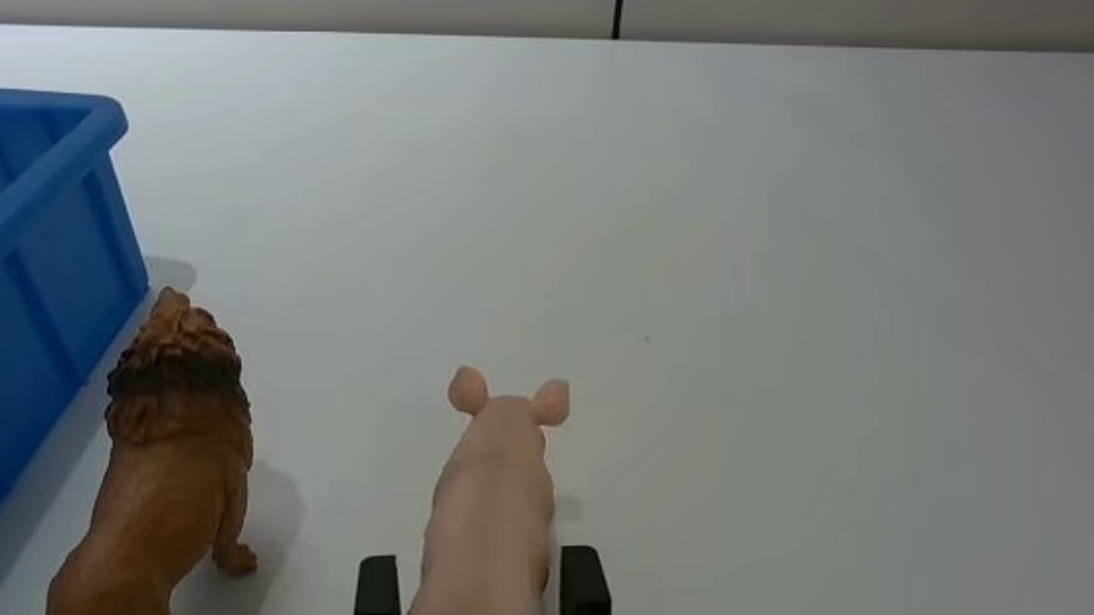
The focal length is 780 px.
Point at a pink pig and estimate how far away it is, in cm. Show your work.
Location: (493, 538)
Edge pixels: (424, 538), (551, 558)
Apparent size = sqrt((551 - 424)^2 + (558 - 538)^2) = 129 px
Actual size: about 2.8 cm
Distance from the camera = focal length * actual size / apparent size = 780 * 2.8 / 129 = 16.9 cm
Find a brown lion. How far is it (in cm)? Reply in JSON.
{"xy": [163, 519], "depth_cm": 17.0}
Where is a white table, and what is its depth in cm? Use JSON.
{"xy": [818, 301], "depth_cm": 29.8}
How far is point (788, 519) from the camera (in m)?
0.225
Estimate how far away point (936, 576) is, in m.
0.210
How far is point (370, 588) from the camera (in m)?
0.161
